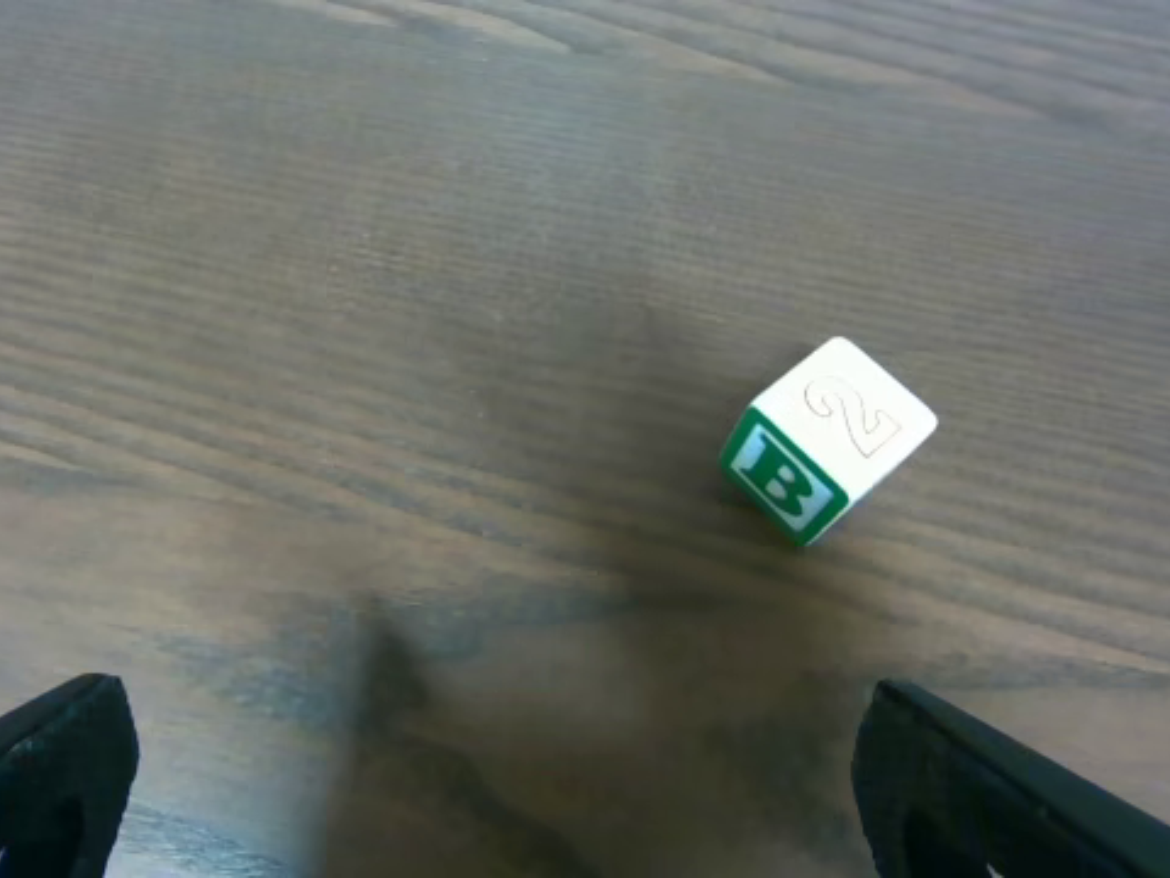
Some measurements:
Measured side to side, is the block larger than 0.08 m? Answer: nope
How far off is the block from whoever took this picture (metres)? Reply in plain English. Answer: The block sits about 0.172 m away.
